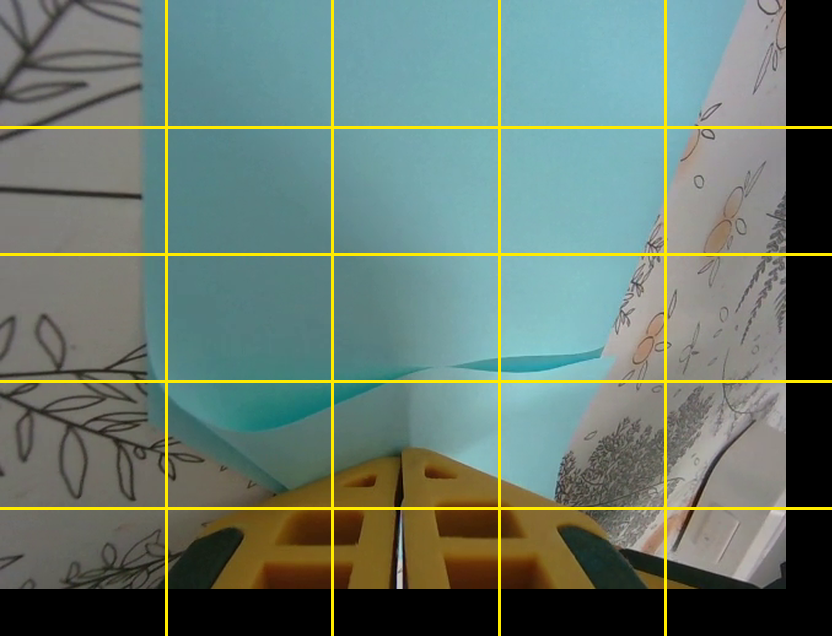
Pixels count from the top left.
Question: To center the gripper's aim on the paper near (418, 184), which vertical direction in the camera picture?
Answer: It's up.

